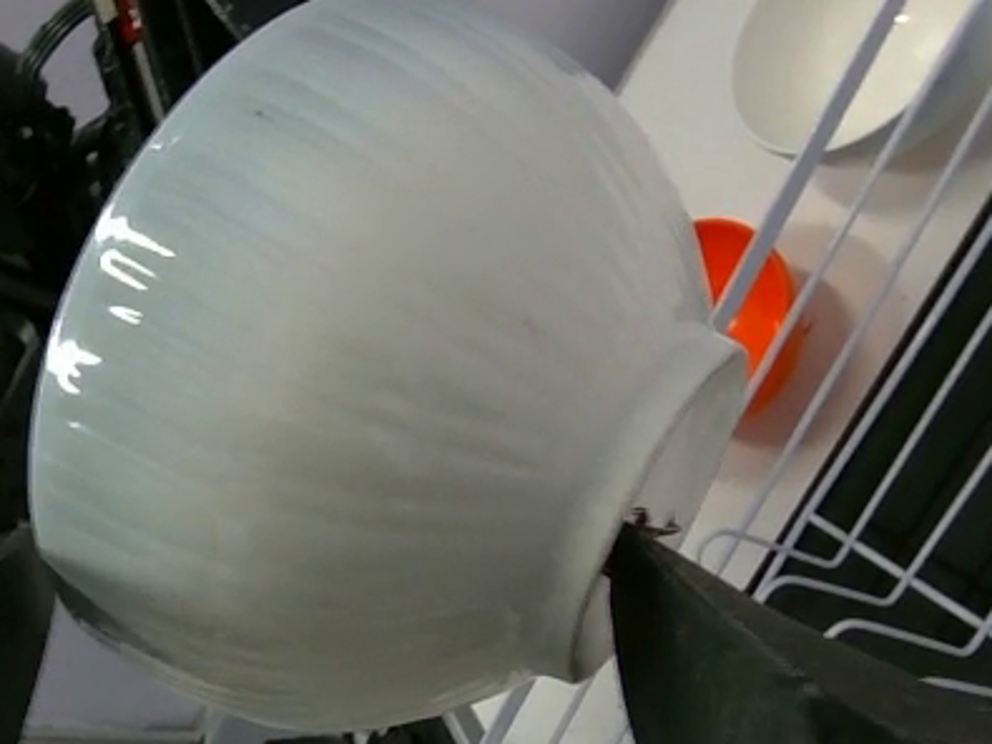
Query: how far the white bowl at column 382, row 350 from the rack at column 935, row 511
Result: Roughly 35.0 cm in a straight line.
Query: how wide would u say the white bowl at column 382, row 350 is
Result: That'd be about 7.2 cm.
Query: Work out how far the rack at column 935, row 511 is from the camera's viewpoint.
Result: 38.0 cm, roughly.
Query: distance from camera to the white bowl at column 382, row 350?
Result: I'd estimate 11.1 cm.
